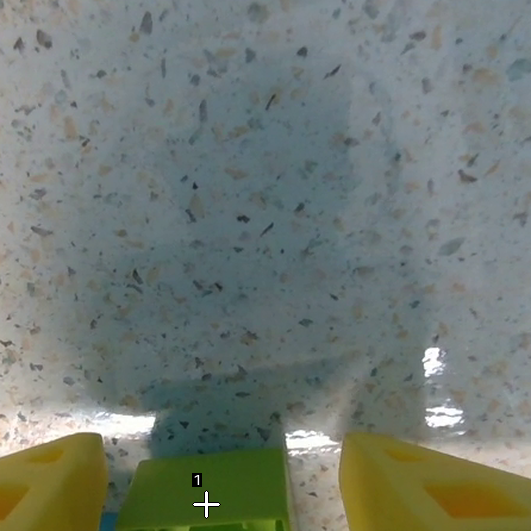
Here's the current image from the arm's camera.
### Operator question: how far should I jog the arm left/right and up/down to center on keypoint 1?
left: 0.003 meters, then down: 0.003 meters

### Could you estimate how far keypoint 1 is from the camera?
about 0.086 meters

